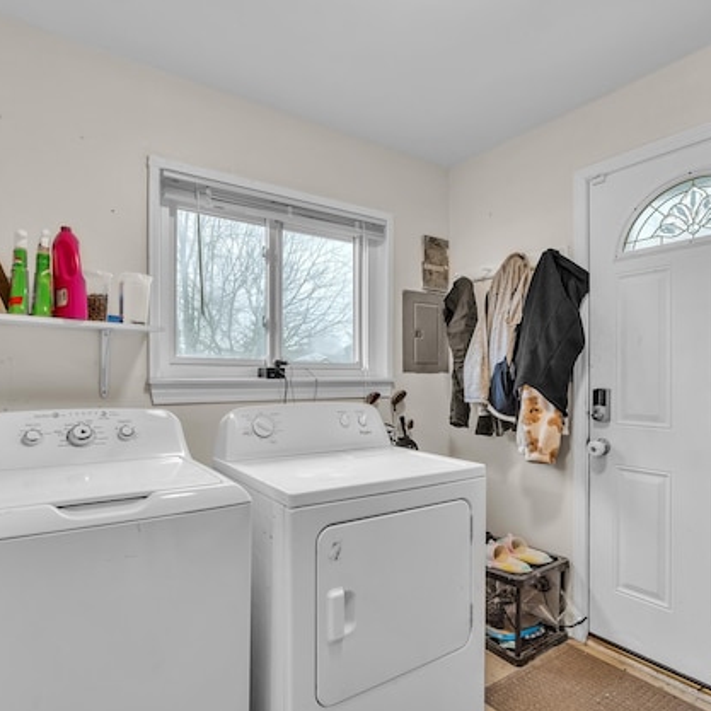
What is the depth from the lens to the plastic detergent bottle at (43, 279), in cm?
161.9
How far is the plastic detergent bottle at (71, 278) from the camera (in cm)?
165.7
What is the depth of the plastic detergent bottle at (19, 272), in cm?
157.7
